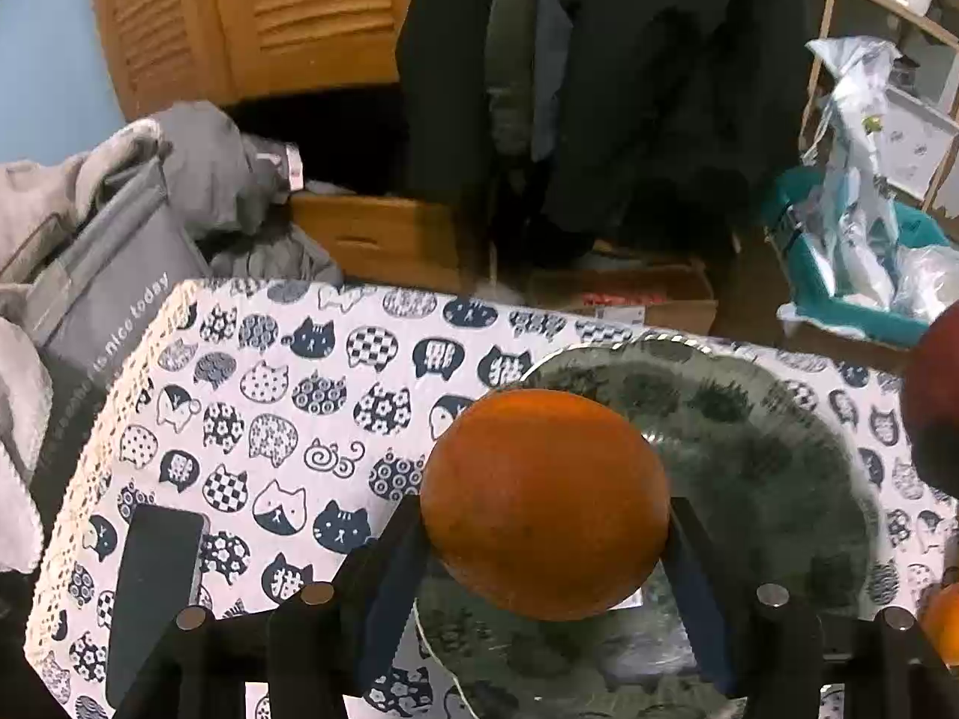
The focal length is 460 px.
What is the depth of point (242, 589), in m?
0.23
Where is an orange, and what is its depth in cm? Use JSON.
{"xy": [543, 495], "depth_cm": 9.0}
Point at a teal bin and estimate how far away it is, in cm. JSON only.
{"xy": [918, 228], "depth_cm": 55.2}
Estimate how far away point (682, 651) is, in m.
0.22
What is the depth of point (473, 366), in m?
0.31
